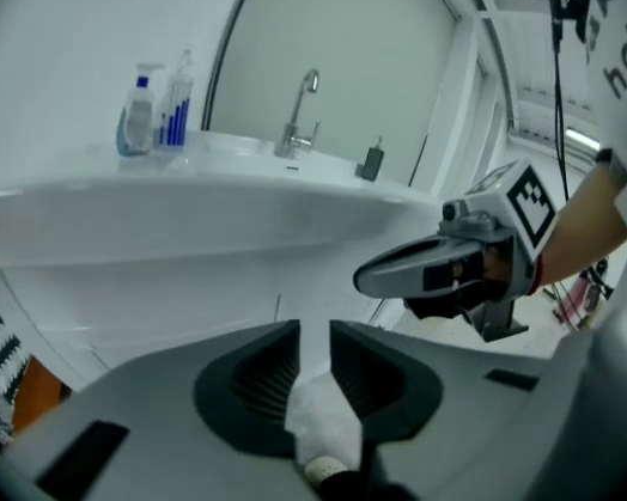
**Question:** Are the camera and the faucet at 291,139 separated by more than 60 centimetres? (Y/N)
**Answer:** N

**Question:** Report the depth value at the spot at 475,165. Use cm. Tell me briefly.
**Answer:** That's 152.0 centimetres.

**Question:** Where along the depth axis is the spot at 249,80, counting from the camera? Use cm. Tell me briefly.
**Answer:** About 48.8 centimetres.

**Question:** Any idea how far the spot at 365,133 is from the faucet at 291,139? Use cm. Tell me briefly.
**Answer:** Straight line: 64.7 centimetres.

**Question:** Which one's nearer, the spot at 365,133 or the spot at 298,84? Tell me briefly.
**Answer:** Looks like the spot at 298,84.

